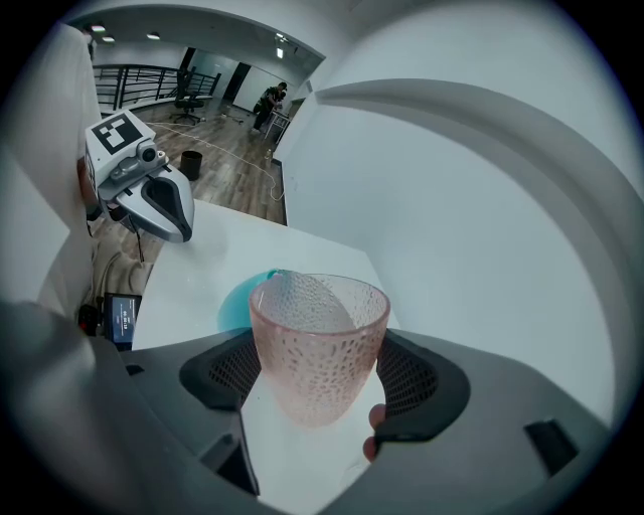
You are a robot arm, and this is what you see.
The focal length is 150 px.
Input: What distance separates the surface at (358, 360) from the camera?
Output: 0.062 meters
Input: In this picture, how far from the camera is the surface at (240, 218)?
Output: 0.339 meters
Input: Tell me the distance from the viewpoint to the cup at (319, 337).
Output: 0.055 meters
